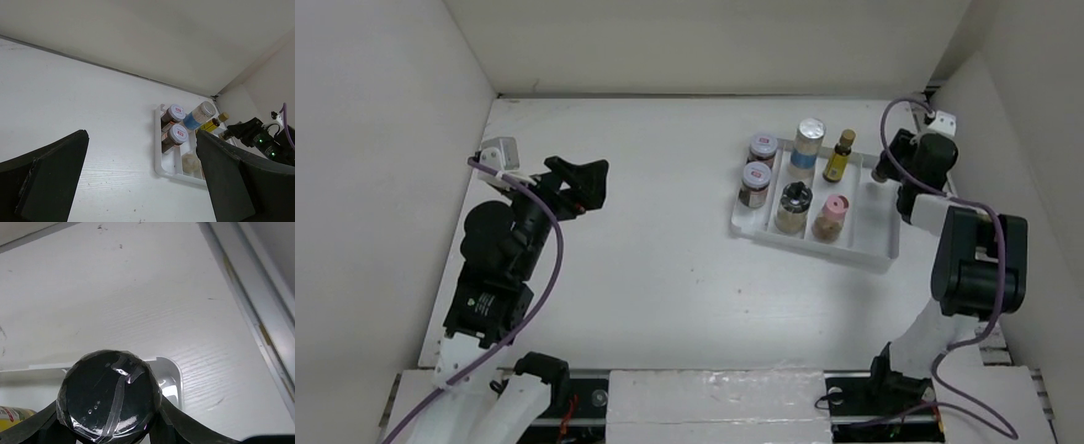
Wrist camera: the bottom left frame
Does the dark bottle at (x=109, y=393) surpass 30 mm in width?
(A) Yes
(B) No
(A)
Where along the depth axis is the dark bottle at (x=109, y=393), counting from the camera?
(A) 99 mm
(B) 42 mm
(C) 27 mm
(D) 64 mm
(A)
